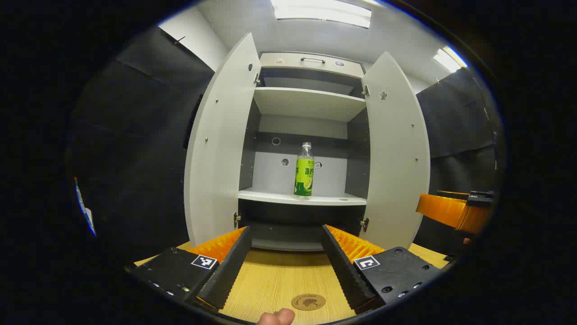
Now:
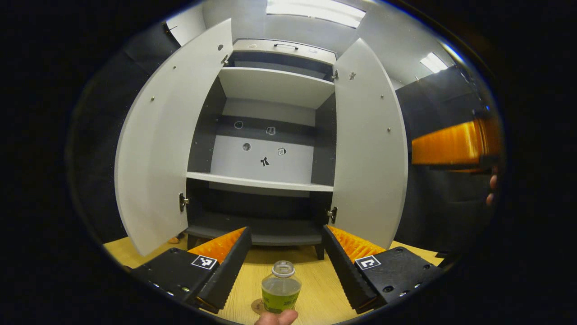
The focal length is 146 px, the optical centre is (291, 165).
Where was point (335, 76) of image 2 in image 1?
[365, 92]
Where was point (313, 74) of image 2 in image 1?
[342, 89]
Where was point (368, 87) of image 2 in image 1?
[399, 112]
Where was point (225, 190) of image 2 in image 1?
[267, 202]
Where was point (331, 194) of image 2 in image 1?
[364, 207]
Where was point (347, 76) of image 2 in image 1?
[378, 95]
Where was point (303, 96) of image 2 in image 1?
[335, 112]
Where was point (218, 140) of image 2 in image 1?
[258, 156]
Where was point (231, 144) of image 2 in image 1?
[270, 160]
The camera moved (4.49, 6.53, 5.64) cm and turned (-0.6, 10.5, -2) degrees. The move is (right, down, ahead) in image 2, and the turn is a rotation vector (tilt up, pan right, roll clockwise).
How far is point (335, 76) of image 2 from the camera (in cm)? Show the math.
Match in image 1: (365, 92)
Lens distortion: too large to triangulate
Depth ≈ 46.1 cm
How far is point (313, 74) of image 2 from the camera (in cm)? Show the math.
Match in image 1: (342, 89)
Lens distortion: too large to triangulate
Depth ≈ 57.6 cm
